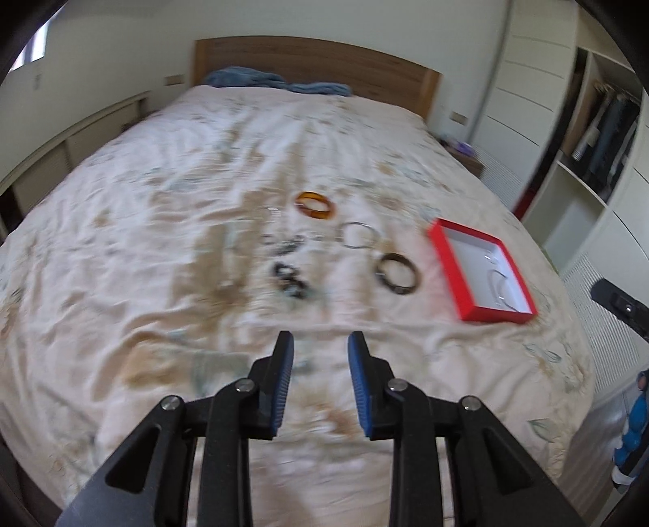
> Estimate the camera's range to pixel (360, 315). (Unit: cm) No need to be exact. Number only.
31
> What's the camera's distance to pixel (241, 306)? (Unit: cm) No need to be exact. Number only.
30
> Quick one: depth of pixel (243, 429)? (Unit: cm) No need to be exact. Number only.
6
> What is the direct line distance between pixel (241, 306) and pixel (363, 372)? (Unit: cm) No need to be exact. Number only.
24
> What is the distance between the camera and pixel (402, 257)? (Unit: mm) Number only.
404
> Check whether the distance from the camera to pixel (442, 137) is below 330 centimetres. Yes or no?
yes
